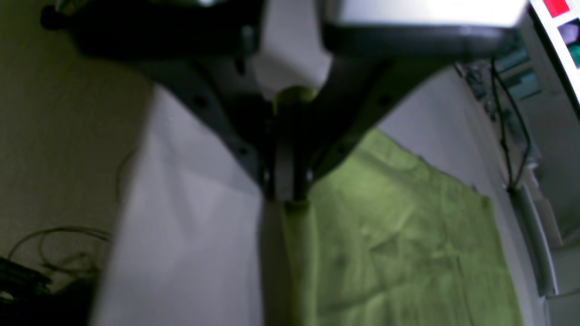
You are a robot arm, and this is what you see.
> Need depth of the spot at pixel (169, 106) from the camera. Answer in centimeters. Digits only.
10.2
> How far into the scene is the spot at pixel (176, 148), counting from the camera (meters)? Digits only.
0.095
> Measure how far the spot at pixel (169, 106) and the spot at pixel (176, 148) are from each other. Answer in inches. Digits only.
0.8
